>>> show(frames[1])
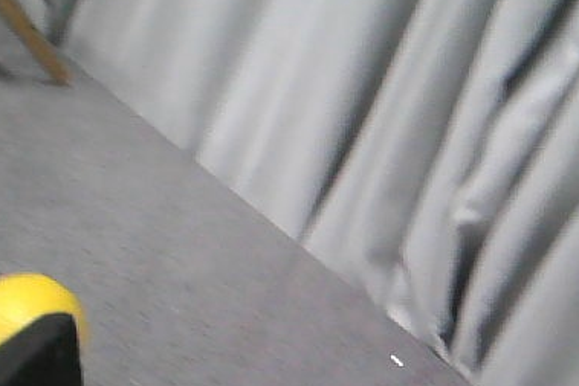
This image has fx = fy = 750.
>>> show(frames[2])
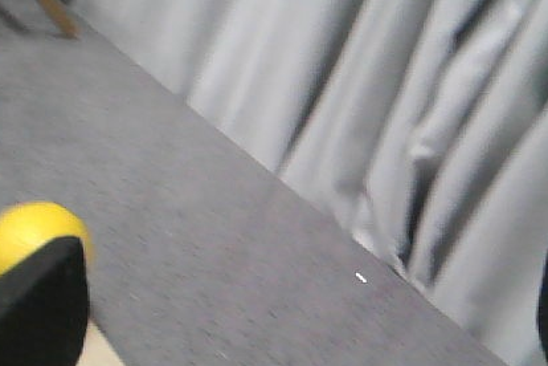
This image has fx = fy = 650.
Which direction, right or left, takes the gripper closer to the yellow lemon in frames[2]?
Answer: Left
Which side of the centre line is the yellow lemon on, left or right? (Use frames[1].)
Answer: Left
